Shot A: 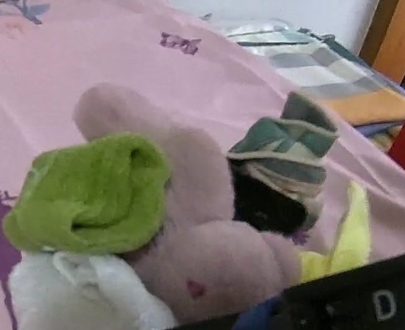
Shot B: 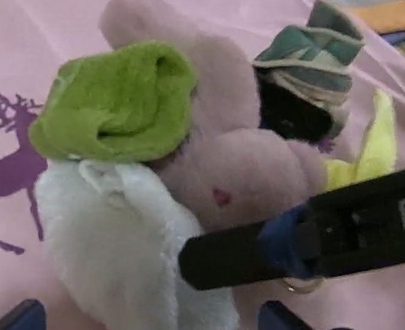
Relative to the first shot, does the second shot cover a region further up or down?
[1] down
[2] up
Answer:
[1] down
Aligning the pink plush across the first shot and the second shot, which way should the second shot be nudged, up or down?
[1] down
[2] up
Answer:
[1] down
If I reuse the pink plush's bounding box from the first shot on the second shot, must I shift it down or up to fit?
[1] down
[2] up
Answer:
[2] up
